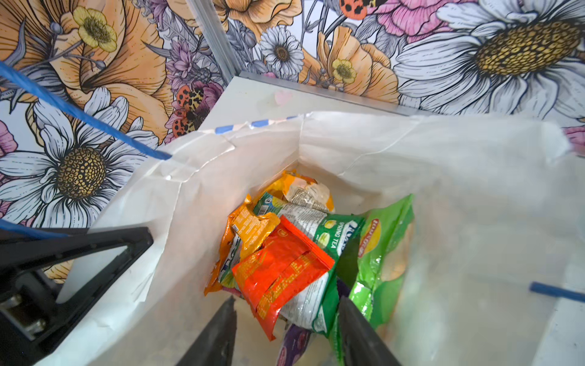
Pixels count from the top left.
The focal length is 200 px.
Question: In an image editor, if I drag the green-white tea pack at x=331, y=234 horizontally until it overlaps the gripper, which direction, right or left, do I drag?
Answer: Left.

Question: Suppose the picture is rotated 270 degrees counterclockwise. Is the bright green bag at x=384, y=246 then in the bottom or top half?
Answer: Bottom.

